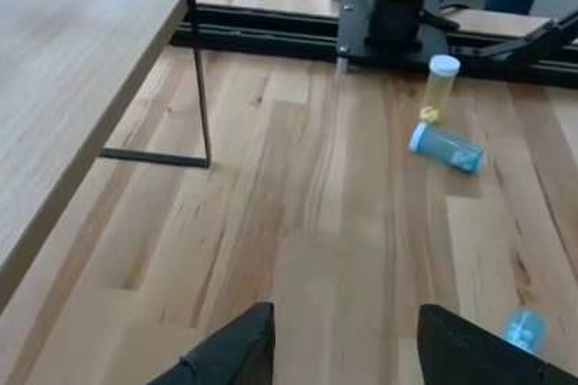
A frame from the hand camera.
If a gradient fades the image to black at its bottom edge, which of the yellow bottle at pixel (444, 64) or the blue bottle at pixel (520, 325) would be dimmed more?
The blue bottle
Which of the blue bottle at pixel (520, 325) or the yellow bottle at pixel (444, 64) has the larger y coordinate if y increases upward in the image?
The yellow bottle
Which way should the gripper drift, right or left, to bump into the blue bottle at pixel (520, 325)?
Right
